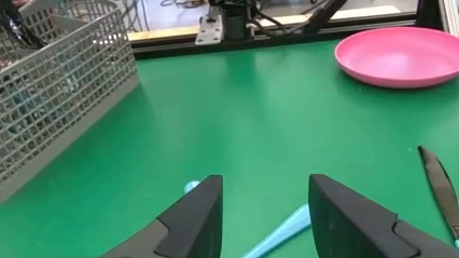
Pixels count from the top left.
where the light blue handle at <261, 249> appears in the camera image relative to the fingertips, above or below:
below
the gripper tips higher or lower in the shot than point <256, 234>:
higher
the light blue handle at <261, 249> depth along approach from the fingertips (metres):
0.153
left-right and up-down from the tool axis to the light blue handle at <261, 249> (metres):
0.010 to the right, then 0.142 down
